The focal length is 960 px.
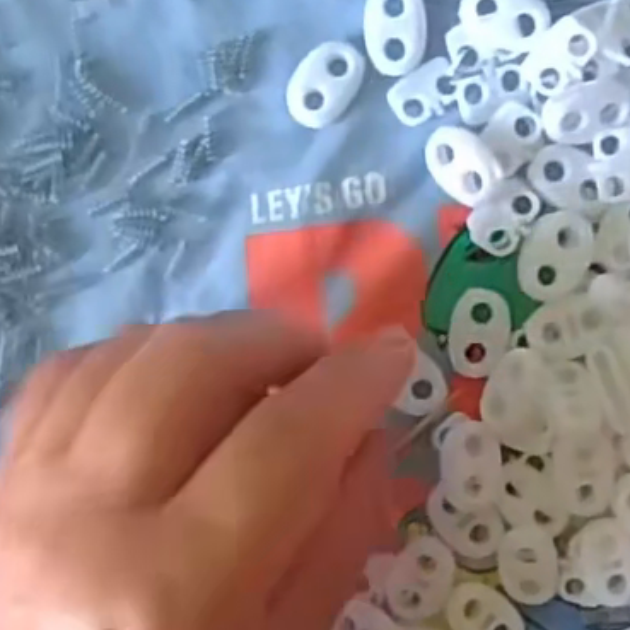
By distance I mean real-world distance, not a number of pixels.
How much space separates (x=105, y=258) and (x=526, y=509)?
4.93 inches

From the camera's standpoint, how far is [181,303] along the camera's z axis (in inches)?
9.86

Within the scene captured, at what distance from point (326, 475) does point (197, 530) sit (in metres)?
0.027

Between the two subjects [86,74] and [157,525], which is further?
[86,74]

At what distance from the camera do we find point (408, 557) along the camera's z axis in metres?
0.243

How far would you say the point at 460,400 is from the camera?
0.243 metres

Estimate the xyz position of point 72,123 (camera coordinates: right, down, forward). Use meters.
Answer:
(-0.061, -0.048, 0.250)

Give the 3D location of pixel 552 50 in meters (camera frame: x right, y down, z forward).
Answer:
(0.058, -0.065, 0.231)

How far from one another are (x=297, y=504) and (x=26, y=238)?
0.115 m

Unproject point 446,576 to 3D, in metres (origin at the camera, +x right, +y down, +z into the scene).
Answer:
(0.033, 0.066, 0.241)

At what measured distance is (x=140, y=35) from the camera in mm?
249

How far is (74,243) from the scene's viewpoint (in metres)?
0.252

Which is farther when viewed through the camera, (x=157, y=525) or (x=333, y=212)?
(x=333, y=212)

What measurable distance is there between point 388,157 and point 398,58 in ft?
0.080

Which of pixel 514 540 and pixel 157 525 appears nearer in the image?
pixel 157 525

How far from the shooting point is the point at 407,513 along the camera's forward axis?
248mm

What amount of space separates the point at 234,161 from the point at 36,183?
0.165 ft

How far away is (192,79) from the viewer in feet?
0.811

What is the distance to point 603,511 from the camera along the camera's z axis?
0.234 metres

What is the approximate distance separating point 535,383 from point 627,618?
0.069 metres

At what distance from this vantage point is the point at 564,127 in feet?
0.755
